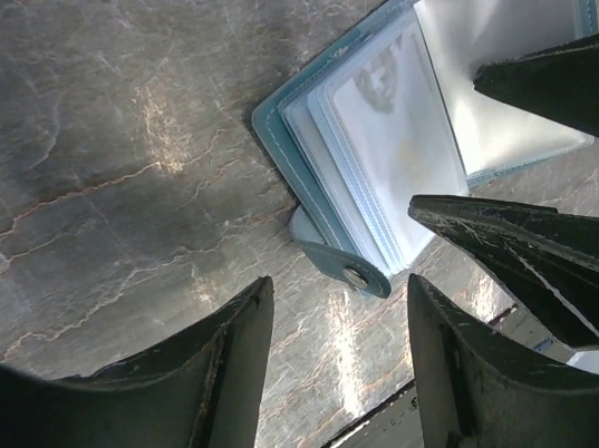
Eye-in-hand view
Quick check: fingertips to the card holder at pixel (x=483, y=11), along the approach axis, how far?
Answer:
I'd say 10.1 centimetres.
Does reaching the card holder at pixel (x=483, y=11) mean moving the hand left or right?
Answer:
It's right for the card holder at pixel (x=483, y=11).
